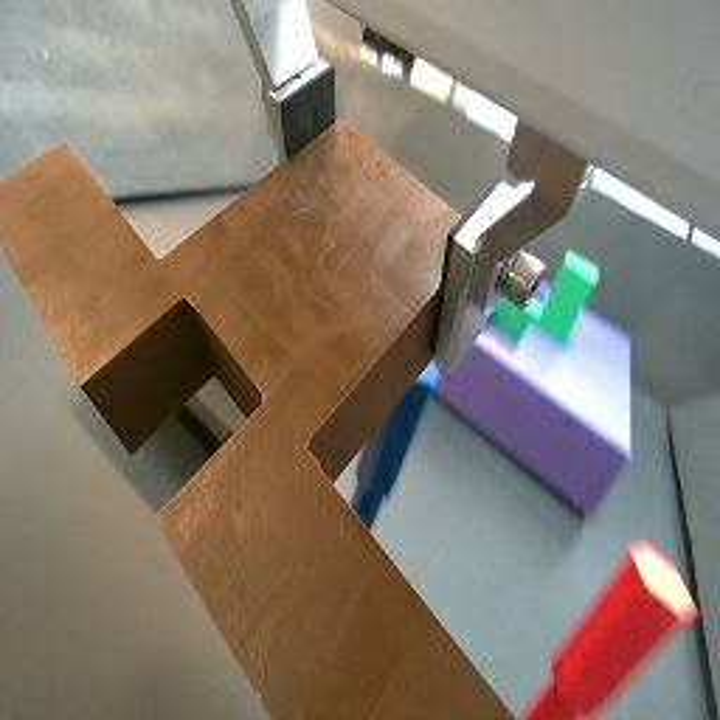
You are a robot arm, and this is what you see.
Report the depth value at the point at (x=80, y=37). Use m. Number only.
0.415
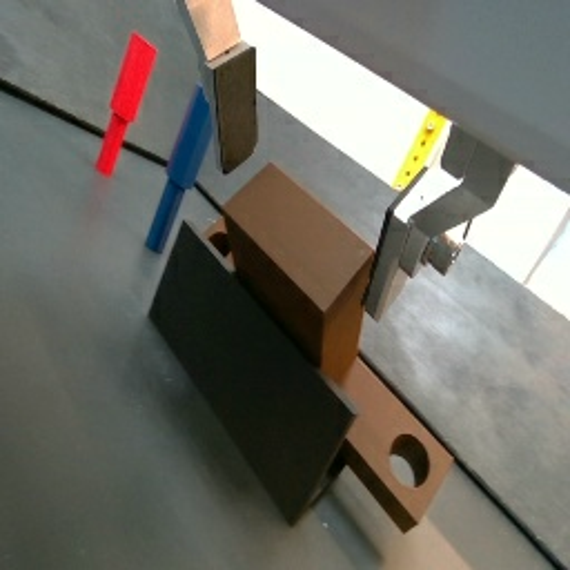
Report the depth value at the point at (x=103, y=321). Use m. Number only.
0.177
